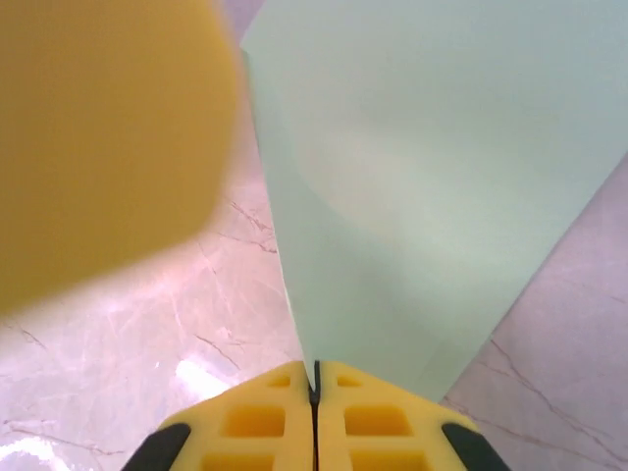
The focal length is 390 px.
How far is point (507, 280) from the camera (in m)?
0.095
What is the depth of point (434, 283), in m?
0.100
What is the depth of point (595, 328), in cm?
8.7
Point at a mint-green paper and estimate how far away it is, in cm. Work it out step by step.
Pixel: (432, 177)
Endpoints: (270, 200), (589, 200)
Apparent span = 589 - 270 = 319 px
Physical span ~ 8.5 cm
Distance from the camera = focal length * physical span / apparent span = 390 * 8.5 / 319 = 10.4 cm
